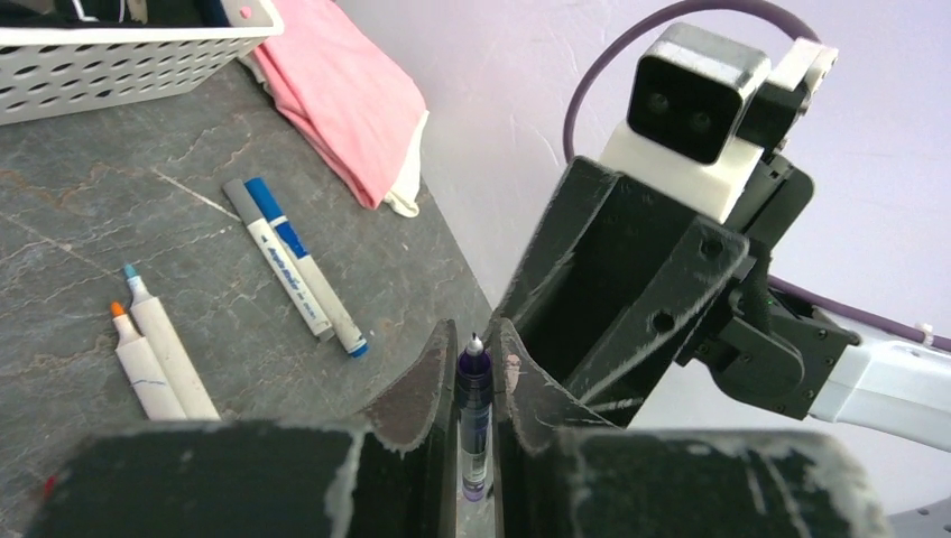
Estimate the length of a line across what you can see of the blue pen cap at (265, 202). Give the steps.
True span ≈ 2.9 cm
Edge pixels: (252, 180), (274, 217)
Span in pixels = √((274 − 252)² + (217 − 180)²) = 43 px
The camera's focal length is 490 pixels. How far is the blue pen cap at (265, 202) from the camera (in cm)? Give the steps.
Depth = focal length × true span ÷ span in pixels = 490 × 2.9 ÷ 43 = 33.0 cm
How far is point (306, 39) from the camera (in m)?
0.448
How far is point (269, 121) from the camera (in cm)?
39.8
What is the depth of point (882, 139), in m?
0.538
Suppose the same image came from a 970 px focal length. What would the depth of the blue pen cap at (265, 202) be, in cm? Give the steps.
Depth = focal length × true span ÷ span in pixels = 970 × 2.9 ÷ 43 = 65.4 cm
